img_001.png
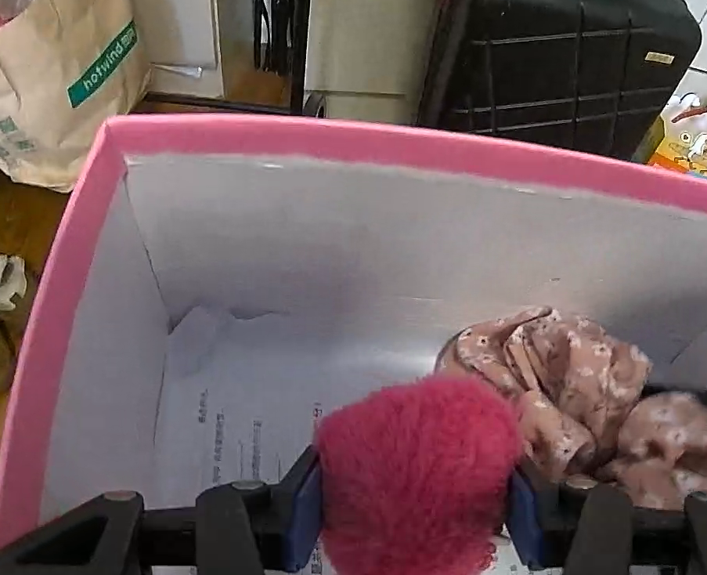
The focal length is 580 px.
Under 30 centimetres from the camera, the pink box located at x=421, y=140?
Yes.
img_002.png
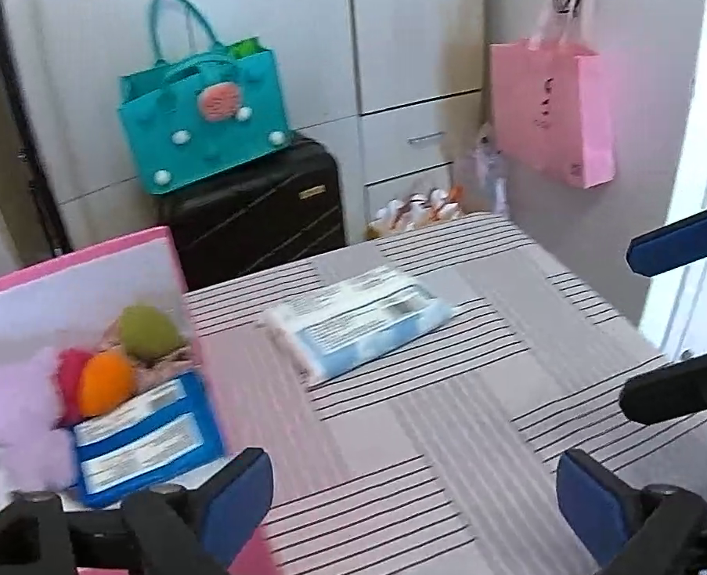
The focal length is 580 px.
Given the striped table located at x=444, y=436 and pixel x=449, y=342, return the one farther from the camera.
Pixel x=449, y=342.
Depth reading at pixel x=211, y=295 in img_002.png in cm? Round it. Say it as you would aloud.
Fifty-six centimetres.
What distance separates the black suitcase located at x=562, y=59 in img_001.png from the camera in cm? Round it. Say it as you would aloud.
Sixty-nine centimetres.
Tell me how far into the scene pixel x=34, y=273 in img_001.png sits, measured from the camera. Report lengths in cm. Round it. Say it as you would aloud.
Ninety-three centimetres.
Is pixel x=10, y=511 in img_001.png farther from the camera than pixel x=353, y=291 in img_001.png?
No.
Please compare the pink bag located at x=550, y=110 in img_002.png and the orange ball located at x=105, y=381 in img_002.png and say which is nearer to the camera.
The orange ball.
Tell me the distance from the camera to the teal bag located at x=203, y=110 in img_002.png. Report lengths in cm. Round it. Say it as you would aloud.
Ninety-six centimetres.
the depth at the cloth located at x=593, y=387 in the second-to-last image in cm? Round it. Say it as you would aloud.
Seventeen centimetres.
